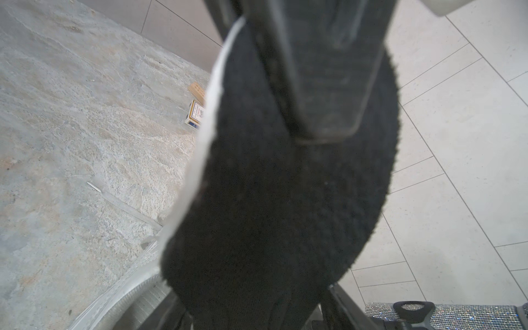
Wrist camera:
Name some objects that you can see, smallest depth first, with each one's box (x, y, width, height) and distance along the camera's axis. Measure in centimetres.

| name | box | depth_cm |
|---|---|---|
| small cardboard box | [185, 100, 20, 29] | 39.9 |
| small wooden block | [188, 82, 17, 23] | 45.1 |

